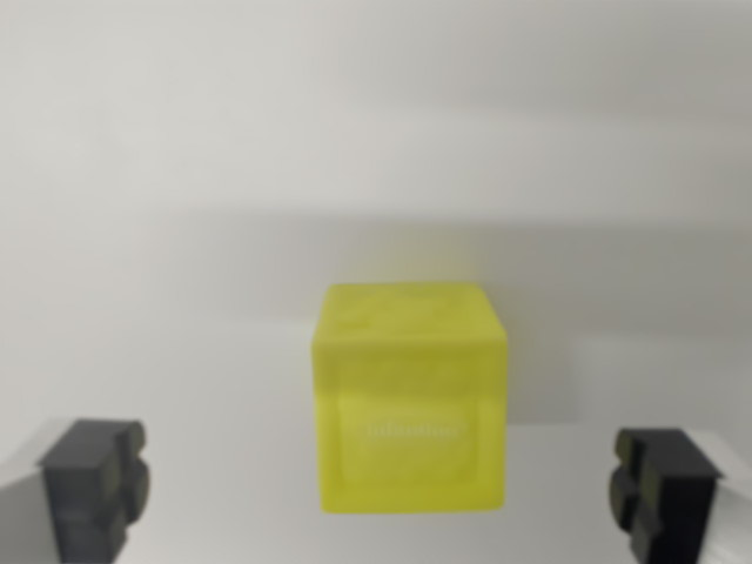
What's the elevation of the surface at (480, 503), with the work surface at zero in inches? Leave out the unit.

1.8

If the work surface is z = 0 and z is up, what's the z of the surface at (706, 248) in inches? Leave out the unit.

0.0

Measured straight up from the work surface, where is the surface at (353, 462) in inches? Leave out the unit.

1.9

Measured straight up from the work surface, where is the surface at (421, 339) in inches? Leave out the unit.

1.8

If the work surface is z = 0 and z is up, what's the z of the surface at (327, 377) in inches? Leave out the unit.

1.9

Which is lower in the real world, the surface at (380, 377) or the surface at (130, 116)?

surface at (130, 116)

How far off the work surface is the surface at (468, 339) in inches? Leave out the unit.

1.8

